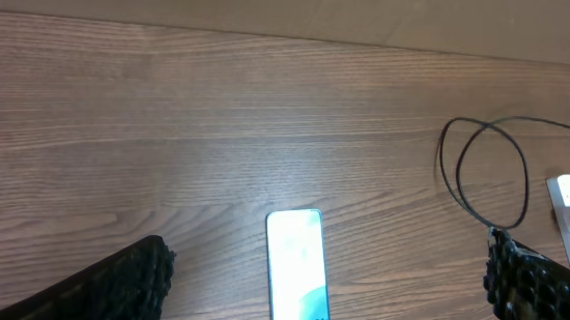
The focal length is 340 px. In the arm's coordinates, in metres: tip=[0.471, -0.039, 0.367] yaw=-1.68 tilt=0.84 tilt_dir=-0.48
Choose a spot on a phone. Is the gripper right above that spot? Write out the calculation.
Phone: at (295, 240)
Where the gripper would land: (220, 243)
Error right in the picture ≈ 0.096 m
Error up in the picture ≈ 0.004 m
Picture right, in the arm's axes = (cos(yaw), sin(yaw)) = (cos(-1.68), sin(-1.68)) = (-0.109, -0.994)
Picture up, in the arm's axes = (-sin(yaw), cos(yaw)) = (0.994, -0.109)
Move = error right × picture right + error up × picture up = 0.096 × (-0.109, -0.994) + 0.004 × (0.994, -0.109) = (-0.006, -0.096) m
New position = tip + move = (0.471, -0.039) + (-0.006, -0.096) = (0.465, -0.135) m
Length of the move = √((-0.006)² + (-0.096)²) = 0.096 m
Lined up (within 0.02 m)? 0.096 ≥ 0.02, so no
